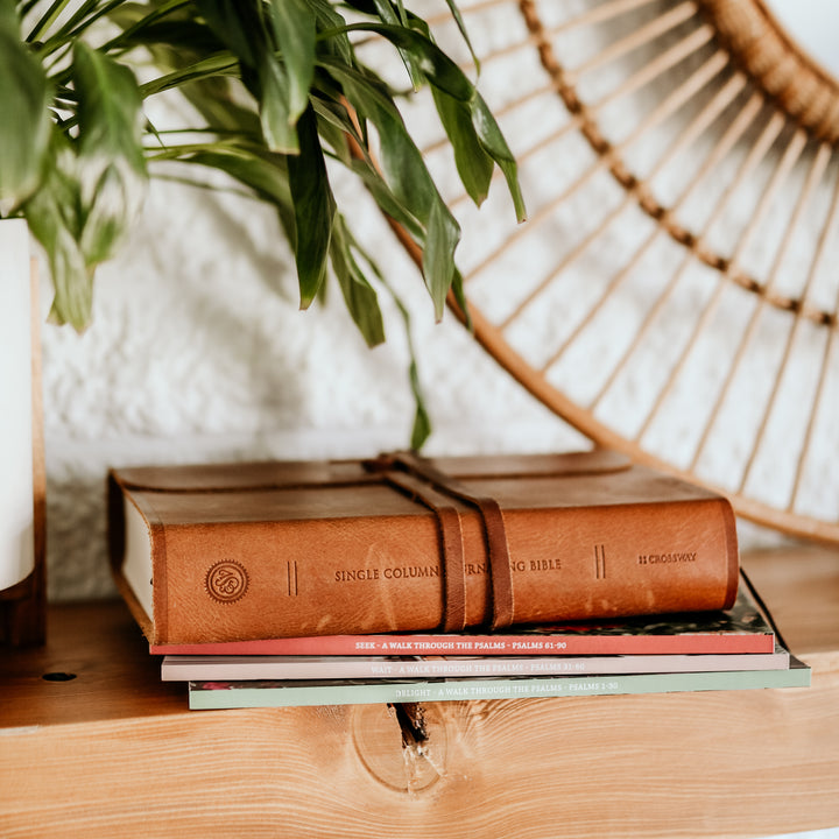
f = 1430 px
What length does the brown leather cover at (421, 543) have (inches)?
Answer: ~8.6in.
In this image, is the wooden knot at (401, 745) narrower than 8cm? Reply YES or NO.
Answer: YES.
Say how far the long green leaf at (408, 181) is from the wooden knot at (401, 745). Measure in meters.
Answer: ~0.191m.
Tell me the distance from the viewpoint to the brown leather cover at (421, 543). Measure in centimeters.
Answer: ~49.7cm.
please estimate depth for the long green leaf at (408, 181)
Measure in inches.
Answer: ~17.4in.
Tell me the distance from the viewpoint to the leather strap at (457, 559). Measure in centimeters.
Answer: ~49.7cm.
